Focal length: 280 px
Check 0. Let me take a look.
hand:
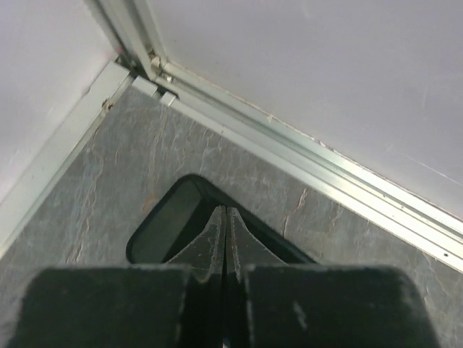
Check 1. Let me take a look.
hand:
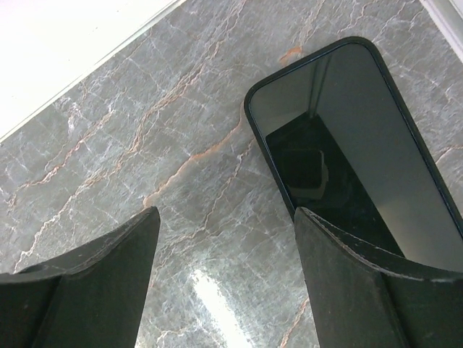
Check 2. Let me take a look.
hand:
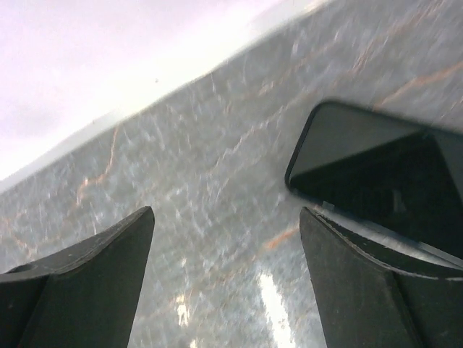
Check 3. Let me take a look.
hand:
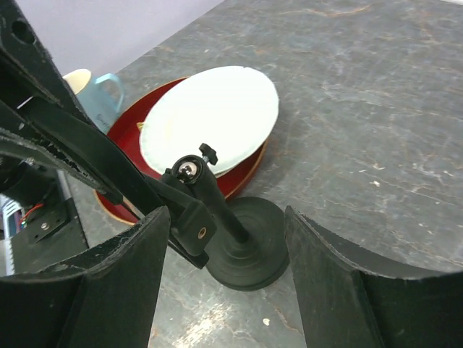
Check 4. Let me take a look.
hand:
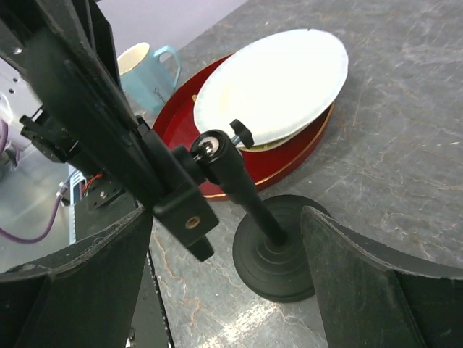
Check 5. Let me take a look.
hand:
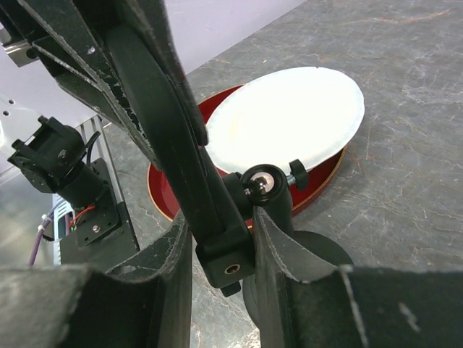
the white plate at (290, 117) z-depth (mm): 403
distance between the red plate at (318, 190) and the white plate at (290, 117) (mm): 134
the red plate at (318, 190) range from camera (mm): 314
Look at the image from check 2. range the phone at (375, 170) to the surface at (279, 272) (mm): 104
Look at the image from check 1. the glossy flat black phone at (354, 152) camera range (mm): 149
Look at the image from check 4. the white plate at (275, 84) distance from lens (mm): 403
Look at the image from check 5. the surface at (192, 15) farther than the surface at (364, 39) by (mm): 166
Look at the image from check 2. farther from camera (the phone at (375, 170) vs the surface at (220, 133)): surface at (220, 133)
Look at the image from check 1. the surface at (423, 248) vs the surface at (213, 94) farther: surface at (213, 94)
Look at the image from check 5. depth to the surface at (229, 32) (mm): 750
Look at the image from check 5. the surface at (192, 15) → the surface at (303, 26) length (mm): 268
